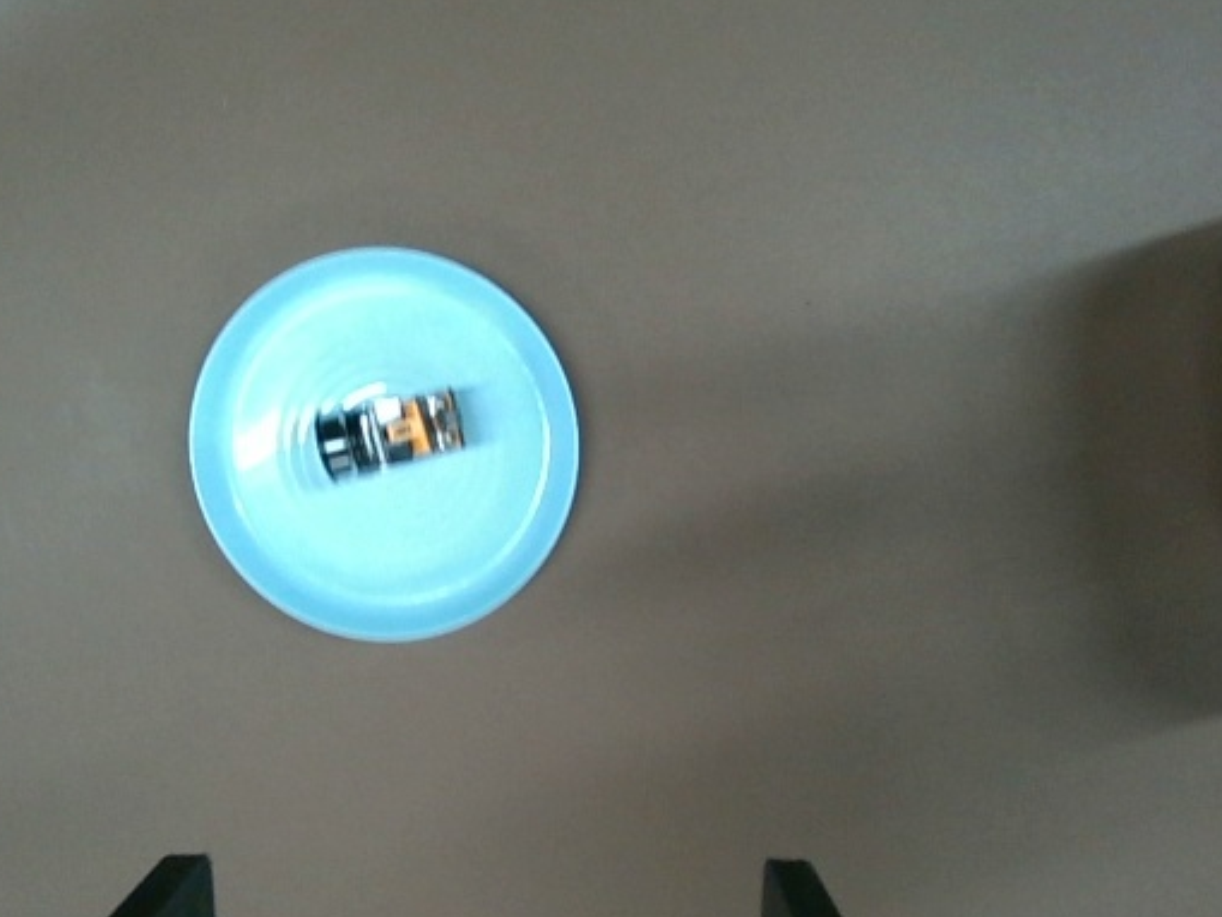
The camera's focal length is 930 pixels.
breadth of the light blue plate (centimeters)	18.6
